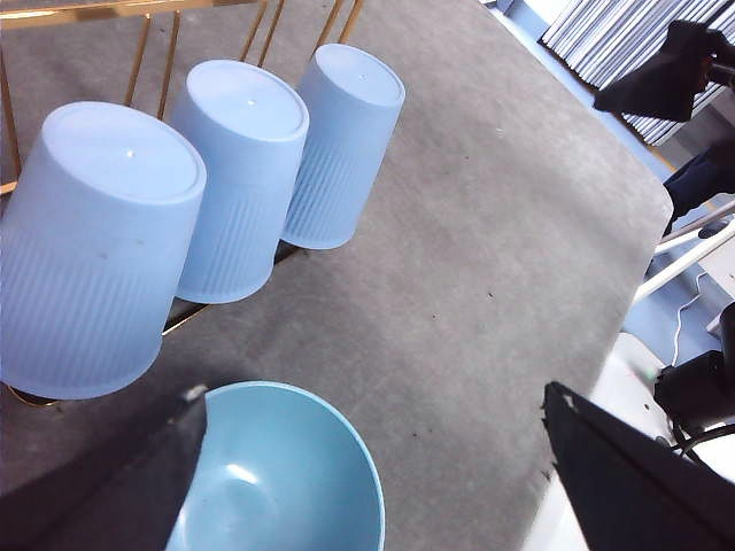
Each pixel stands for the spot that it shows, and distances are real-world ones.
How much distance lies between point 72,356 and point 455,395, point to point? Roughly 27.0 centimeters.
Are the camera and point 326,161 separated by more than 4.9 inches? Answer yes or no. Yes.
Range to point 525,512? Roughly 37.6 centimeters.
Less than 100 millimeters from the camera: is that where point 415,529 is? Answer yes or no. No.
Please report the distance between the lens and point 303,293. Roughly 38.5 centimeters.
